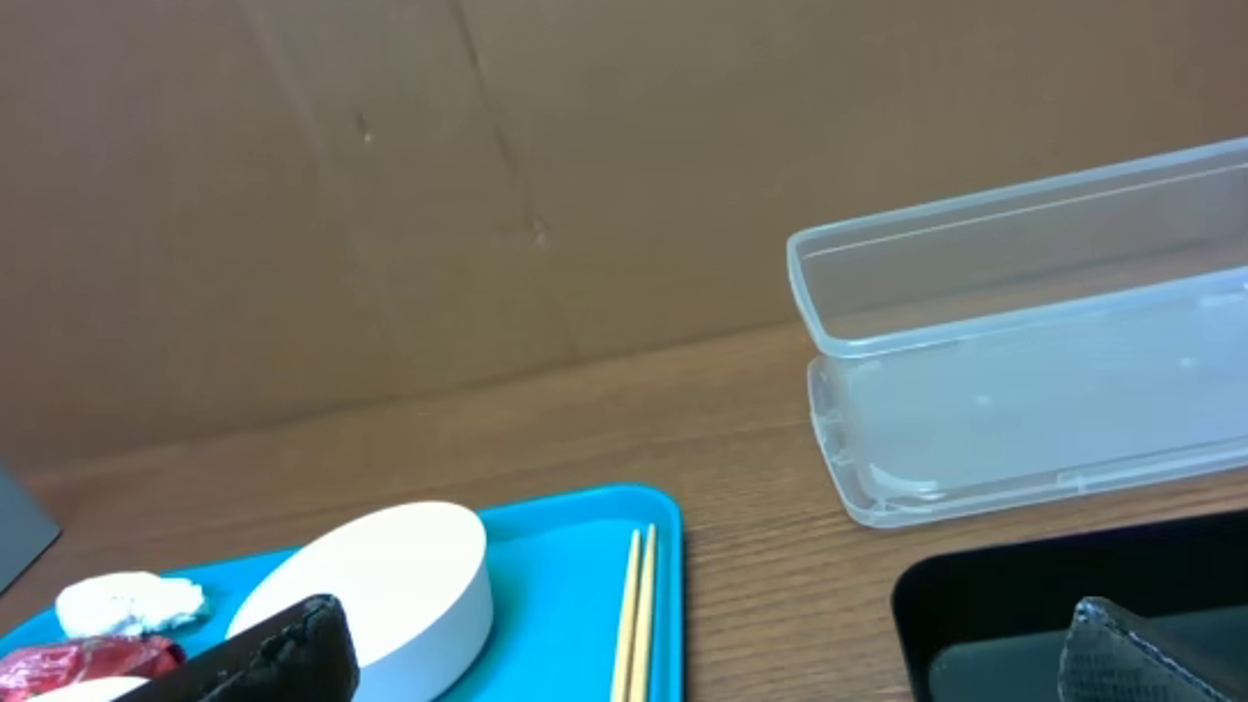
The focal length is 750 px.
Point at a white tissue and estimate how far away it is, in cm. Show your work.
Position in the image: (131, 604)
Opposite edges: (55, 606), (202, 600)
Size in the image = sqrt((202 - 55)^2 + (606 - 600)^2) = 147 px
Physical size ≈ 8.6 cm
Depth = focal length * physical size / size in the image = 750 * 8.6 / 147 = 43.9 cm
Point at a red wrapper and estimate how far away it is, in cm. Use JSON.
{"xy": [35, 668], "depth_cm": 38.1}
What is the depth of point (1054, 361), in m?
0.332
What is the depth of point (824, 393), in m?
0.498
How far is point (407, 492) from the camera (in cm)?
51.5
